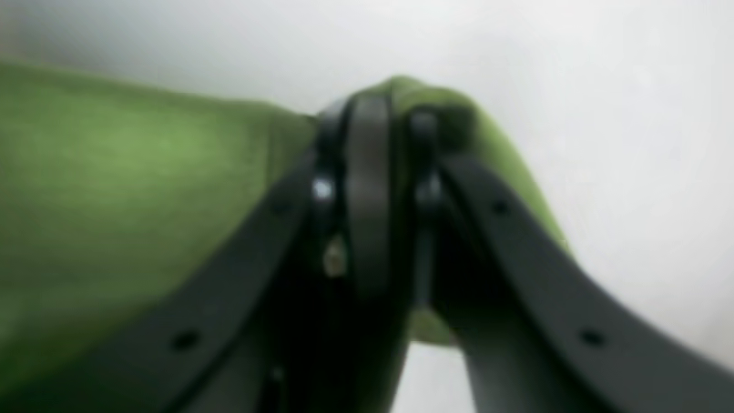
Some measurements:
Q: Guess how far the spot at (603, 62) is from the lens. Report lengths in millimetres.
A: 234 mm
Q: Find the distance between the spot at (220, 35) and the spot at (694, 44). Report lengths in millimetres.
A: 228 mm
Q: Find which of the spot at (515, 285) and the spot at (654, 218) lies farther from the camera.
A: The spot at (654, 218)
